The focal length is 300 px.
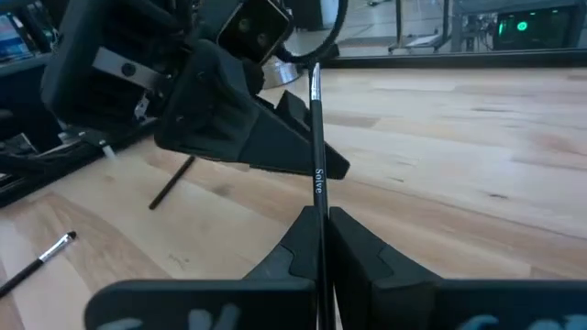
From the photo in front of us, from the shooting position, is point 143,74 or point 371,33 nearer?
point 143,74

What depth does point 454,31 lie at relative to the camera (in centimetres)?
273.8

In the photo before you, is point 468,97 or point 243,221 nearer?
point 243,221

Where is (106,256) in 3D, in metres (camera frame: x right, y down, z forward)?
(-0.169, 0.081, 0.266)

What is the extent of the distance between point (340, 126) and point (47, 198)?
1.316 feet

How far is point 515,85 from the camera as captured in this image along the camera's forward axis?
1.220 ft

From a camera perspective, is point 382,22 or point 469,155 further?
point 382,22

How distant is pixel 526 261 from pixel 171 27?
237mm

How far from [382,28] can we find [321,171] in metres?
4.577

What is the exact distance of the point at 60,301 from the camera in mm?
232

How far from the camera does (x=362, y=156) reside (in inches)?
12.32

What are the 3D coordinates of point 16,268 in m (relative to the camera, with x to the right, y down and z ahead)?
(-0.264, 0.097, 0.281)

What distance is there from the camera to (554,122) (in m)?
0.288

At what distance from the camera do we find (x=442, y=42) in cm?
306.0

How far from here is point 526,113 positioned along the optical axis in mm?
313

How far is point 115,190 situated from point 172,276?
0.662ft

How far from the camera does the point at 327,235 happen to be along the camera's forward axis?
89mm

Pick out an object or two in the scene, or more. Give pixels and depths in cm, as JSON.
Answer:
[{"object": "thin black makeup brush", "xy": [315, 137], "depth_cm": 12.2}]
